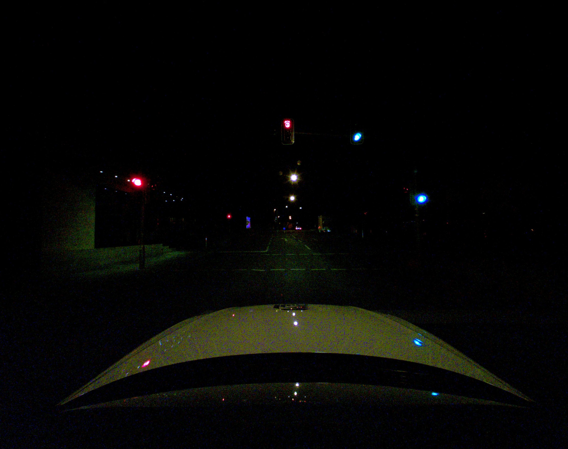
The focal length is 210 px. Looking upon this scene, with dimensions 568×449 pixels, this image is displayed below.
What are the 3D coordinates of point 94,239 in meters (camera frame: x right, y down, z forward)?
(-6.66, 0.57, 7.30)

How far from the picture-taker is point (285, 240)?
2107 centimetres

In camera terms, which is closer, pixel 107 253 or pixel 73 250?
pixel 73 250

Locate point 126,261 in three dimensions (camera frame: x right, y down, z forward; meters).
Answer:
(-6.60, 1.52, 8.71)

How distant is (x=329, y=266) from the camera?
7.74 meters

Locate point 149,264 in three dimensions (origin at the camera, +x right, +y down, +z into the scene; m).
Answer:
(-5.45, 1.59, 8.39)

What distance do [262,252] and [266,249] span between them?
1.67 m

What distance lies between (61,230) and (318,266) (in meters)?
8.11

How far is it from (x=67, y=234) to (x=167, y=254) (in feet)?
15.4

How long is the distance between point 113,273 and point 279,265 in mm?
5375

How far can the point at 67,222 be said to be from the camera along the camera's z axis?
6468 millimetres

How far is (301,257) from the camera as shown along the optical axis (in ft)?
33.1

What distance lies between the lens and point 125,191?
28.6 ft

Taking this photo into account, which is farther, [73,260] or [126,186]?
[126,186]

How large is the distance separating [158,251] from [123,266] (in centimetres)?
326

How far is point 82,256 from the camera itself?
272 inches

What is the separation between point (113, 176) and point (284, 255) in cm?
749

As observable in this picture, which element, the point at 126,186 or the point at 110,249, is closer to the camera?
the point at 110,249

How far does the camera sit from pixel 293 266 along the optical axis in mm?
7853

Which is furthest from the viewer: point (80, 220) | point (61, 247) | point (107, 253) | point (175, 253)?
point (175, 253)

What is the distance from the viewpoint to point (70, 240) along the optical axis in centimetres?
653

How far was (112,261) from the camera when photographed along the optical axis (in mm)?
8067

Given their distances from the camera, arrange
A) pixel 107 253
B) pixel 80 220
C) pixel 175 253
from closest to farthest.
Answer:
pixel 80 220
pixel 107 253
pixel 175 253
